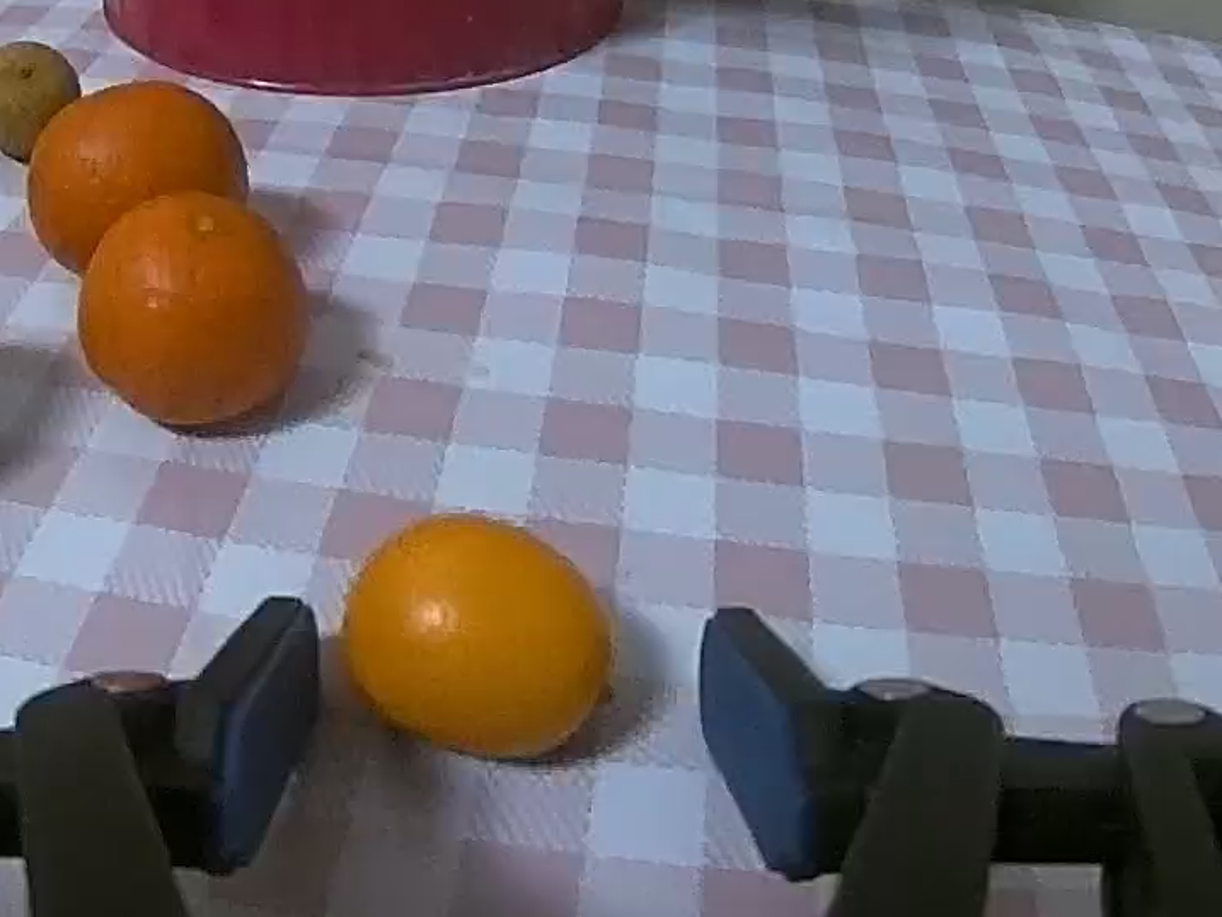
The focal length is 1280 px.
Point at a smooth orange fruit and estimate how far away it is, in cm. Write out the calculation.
Location: (478, 641)
Endpoints: (346, 597), (610, 673)
Apparent size = sqrt((610 - 346)^2 + (673 - 597)^2) = 275 px
True size ≈ 3.1 cm
Depth = focal length * true size / apparent size = 1280 * 3.1 / 275 = 14.4 cm
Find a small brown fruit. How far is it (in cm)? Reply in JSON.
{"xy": [24, 80], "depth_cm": 26.7}
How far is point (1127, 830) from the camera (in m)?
0.076
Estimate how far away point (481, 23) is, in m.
0.309
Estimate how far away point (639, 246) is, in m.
0.261
